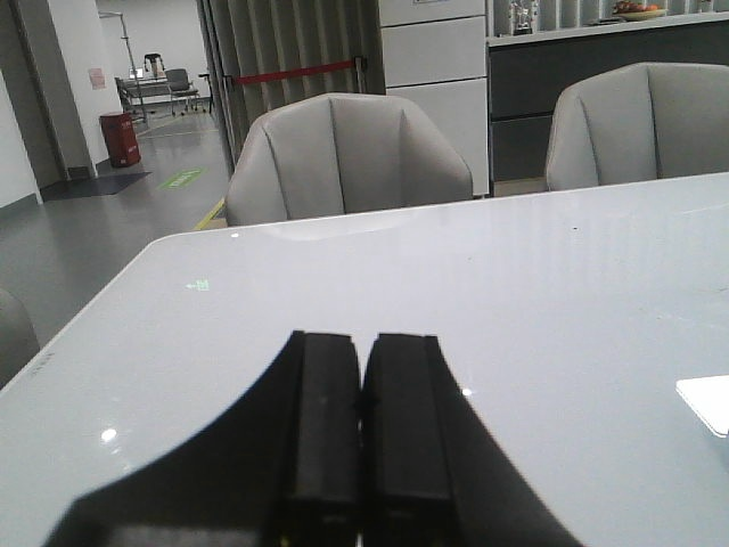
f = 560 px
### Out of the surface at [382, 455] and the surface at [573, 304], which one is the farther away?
When the surface at [382, 455] and the surface at [573, 304] are compared by camera distance, the farther is the surface at [573, 304].

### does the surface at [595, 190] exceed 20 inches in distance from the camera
Yes.

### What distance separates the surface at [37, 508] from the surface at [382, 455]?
Measured point to point, the surface at [37, 508] and the surface at [382, 455] are 15 inches apart.

